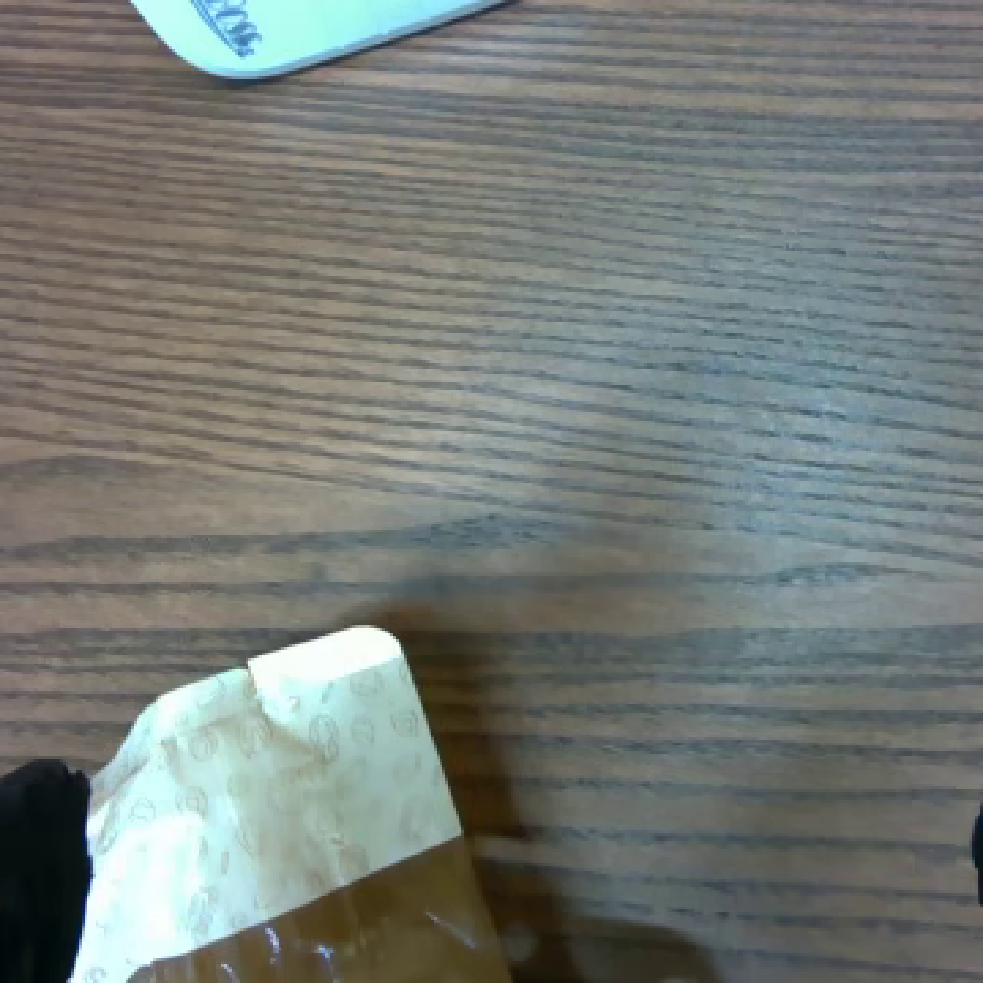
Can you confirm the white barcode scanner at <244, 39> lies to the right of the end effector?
No.
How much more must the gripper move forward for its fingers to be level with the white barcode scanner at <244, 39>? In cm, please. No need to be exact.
The white barcode scanner at <244, 39> is 14 cm ahead.
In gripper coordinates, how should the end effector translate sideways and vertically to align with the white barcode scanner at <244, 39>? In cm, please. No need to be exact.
The in-plane displacement from the gripper axis to the white barcode scanner at <244, 39> amounts to 7 cm to the left and 8 cm up.
